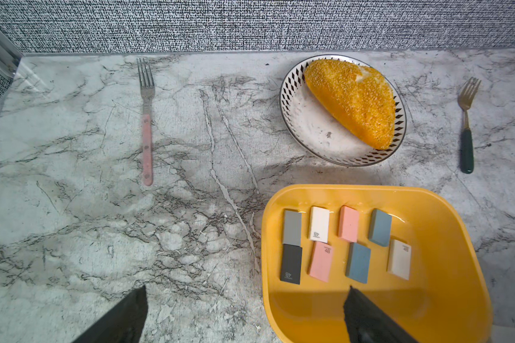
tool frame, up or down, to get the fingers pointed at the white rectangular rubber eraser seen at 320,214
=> Down.
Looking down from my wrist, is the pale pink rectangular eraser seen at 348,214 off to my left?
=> No.
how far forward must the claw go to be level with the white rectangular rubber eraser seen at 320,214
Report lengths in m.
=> 0.173 m.
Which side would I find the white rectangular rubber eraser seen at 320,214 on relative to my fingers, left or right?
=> Right.
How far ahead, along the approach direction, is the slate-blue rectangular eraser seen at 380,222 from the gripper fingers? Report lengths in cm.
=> 17.0 cm.
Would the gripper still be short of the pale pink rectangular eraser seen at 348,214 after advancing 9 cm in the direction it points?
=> Yes.
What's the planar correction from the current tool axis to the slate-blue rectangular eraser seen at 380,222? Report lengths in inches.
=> Right: 7.7 in; down: 3.4 in.
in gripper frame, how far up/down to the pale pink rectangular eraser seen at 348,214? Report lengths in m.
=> Down: 0.077 m.
